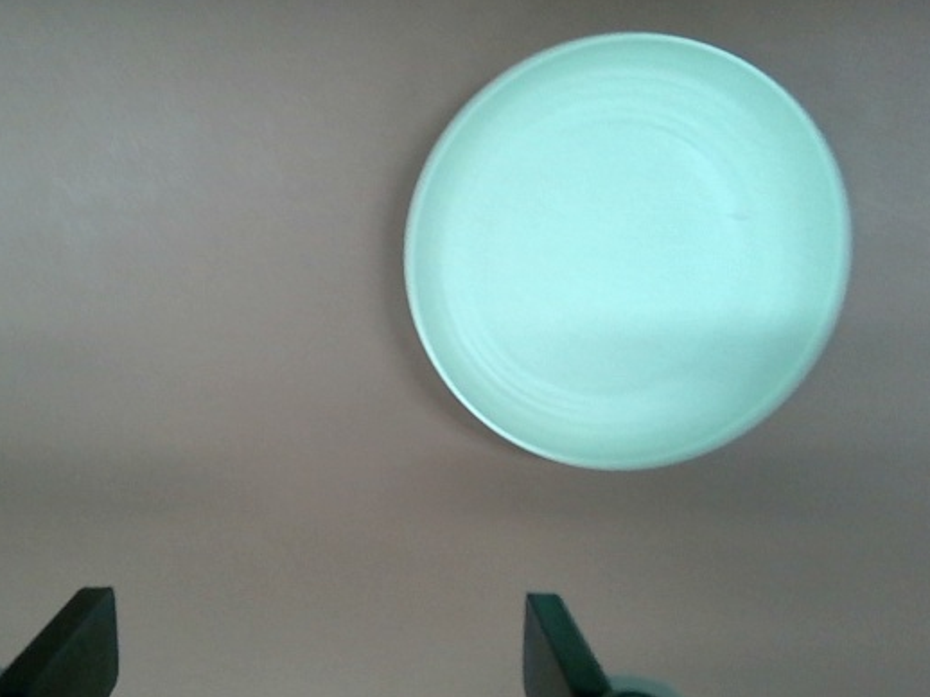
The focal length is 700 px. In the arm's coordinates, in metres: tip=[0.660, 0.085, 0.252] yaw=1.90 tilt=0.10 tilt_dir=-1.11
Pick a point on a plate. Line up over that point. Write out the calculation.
Plate: at (629, 230)
Going straight down, the gripper lands at: (392, 400)
Offset right in the picture ~ 0.131 m
Offset up in the picture ~ 0.097 m
Picture right, in the arm's axes = (cos(yaw), sin(yaw)) = (cos(1.90), sin(1.90)) = (-0.323, 0.946)
Picture up, in the arm's axes = (-sin(yaw), cos(yaw)) = (-0.946, -0.323)
Move = offset right * picture right + offset up * picture up = 0.131 * (-0.323, 0.946) + 0.097 * (-0.946, -0.323) = (-0.134, 0.093) m
New position = tip + move = (0.660, 0.085) + (-0.134, 0.093) = (0.526, 0.178) m
Distance to move = sqrt((-0.134)**2 + 0.093**2) = 0.163 m
Lined up to begin with (within 0.02 m)? 0.163 >= 0.02, so no
